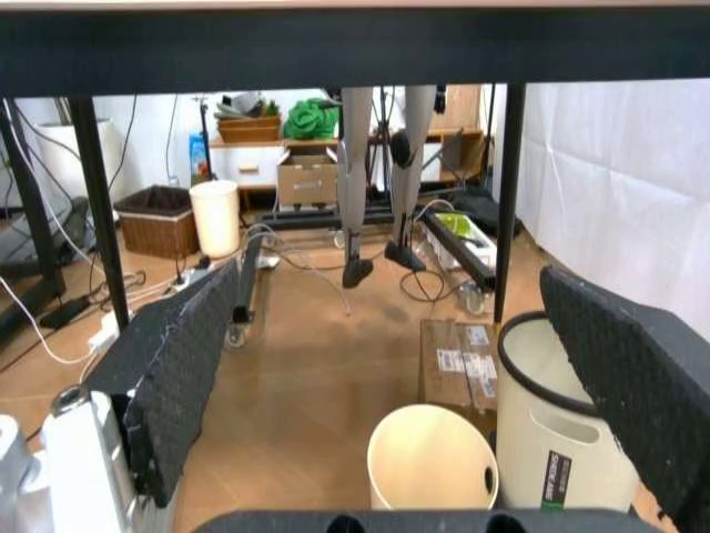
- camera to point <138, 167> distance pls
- Depth: 2516 mm.
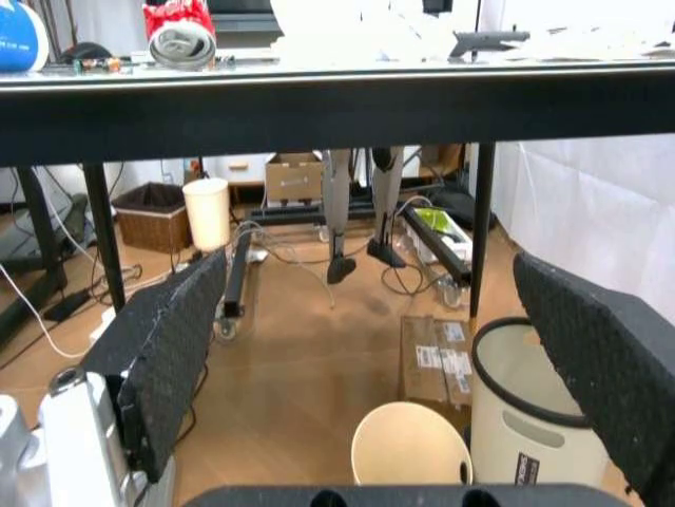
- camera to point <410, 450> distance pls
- Depth: 765 mm.
